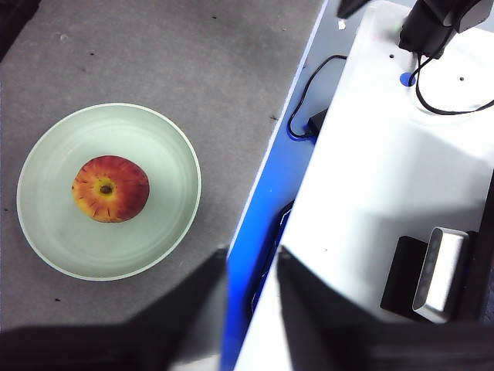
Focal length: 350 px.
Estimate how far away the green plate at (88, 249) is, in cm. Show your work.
Real size ≈ 19.9 cm
Edge pixels: (17, 191), (200, 191)
Apparent size = 200 - 17 = 183 px
Depth = focal length × real size / apparent size = 350 × 19.9 / 183 = 38.1 cm
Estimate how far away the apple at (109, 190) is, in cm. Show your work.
Real size ≈ 7.3 cm
Edge pixels: (95, 220), (126, 159)
Apparent size = √((126 - 95)² + (220 - 159)²) = 68 px
Depth = focal length × real size / apparent size = 350 × 7.3 / 68 = 37.6 cm
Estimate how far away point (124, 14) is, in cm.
47.1
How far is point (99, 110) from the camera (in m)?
0.407
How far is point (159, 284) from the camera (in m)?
0.388
